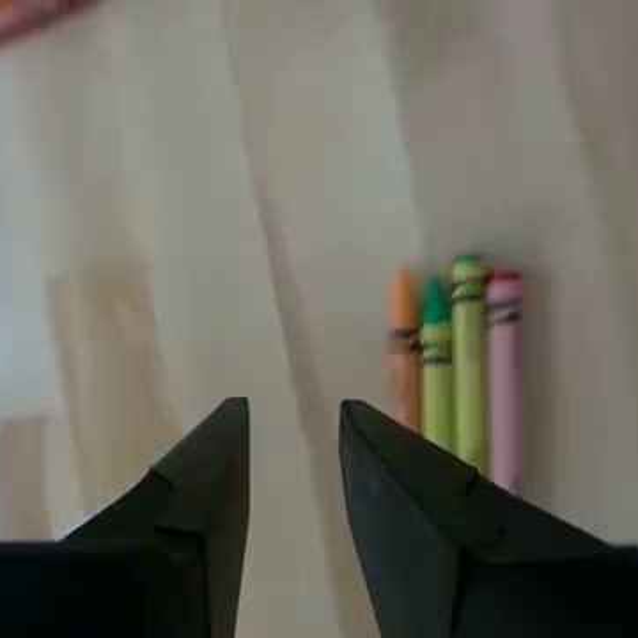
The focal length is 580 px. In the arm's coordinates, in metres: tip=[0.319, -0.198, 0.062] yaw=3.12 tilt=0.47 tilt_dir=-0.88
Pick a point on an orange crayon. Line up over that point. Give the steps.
Orange crayon: pixel (403, 302)
Spot straight below the gripper: (349, 386)
Offset right in the image ≈ 0.016 m
Offset up in the image ≈ 0.025 m
Image right, in the arm's axes = (cos(yaw), sin(yaw)) = (cos(3.12), sin(3.12)) = (-1.000, 0.022)
Image up, in the arm's axes = (-sin(yaw), cos(yaw)) = (-0.022, -1.000)
Move = offset right · image right + offset up · image up = 0.016 · (-1.000, 0.022) + 0.025 · (-0.022, -1.000) = (-0.017, -0.025) m
New position = tip + move = (0.319, -0.198) + (-0.017, -0.025) = (0.302, -0.223) m
Distance to move = √((-0.017)² + (-0.025)²) = 0.030 m
Lined up before moving (within 0.02 m)? 0.030 ≥ 0.02, so no
